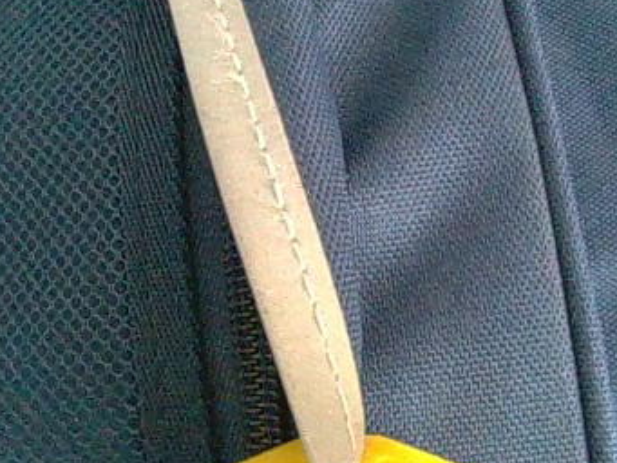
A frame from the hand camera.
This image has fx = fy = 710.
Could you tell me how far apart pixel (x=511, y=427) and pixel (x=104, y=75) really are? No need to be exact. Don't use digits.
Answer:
Eight centimetres.
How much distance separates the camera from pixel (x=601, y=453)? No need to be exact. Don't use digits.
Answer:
Eleven centimetres.
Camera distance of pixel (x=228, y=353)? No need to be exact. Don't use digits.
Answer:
Nine centimetres.
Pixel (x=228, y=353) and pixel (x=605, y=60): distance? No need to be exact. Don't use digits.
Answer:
Nine centimetres.
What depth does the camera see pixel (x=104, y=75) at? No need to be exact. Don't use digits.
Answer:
Ten centimetres.
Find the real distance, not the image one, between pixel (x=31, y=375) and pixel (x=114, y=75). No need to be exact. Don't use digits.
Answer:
Four centimetres.
